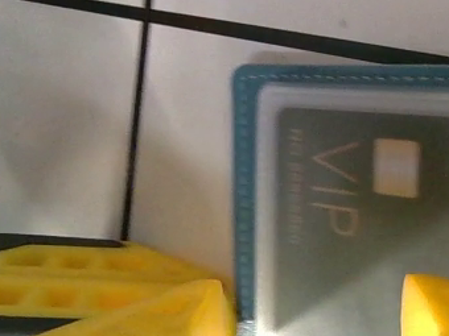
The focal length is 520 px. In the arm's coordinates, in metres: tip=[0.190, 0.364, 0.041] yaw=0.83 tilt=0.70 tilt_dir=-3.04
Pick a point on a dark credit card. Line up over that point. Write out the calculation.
Dark credit card: at (406, 202)
Where the gripper would land: (354, 278)
Error right in the picture ≈ 0.011 m
Error up in the picture ≈ 0.016 m
Picture right, in the arm's axes = (cos(yaw), sin(yaw)) = (cos(0.83), sin(0.83)) = (0.675, 0.738)
Picture up, in the arm's axes = (-sin(yaw), cos(yaw)) = (-0.738, 0.675)
Move = error right · picture right + error up · picture up = 0.011 · (0.675, 0.738) + 0.016 · (-0.738, 0.675) = (-0.004, 0.019) m
Target = tip + move = (0.190, 0.364) + (-0.004, 0.019) = (0.186, 0.383) m
Length of the move = √((-0.004)² + 0.019²) = 0.019 m
Lined up before moving (within 0.02 m)? 0.019 < 0.02, so yes
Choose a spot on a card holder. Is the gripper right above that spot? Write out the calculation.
Card holder: at (248, 189)
Where the gripper would land: (354, 278)
Error right in the picture ≈ -0.028 m
Error up in the picture ≈ 0.016 m
Picture right, in the arm's axes = (cos(yaw), sin(yaw)) = (cos(0.83), sin(0.83)) = (0.675, 0.738)
Picture up, in the arm's axes = (-sin(yaw), cos(yaw)) = (-0.738, 0.675)
Move = error right · picture right + error up · picture up = -0.028 · (0.675, 0.738) + 0.016 · (-0.738, 0.675) = (-0.031, -0.010) m
Target = tip + move = (0.190, 0.364) + (-0.031, -0.010) = (0.159, 0.354) m
Length of the move = √((-0.031)² + (-0.010)²) = 0.033 m
Lined up (within 0.02 m)? 0.033 ≥ 0.02, so no
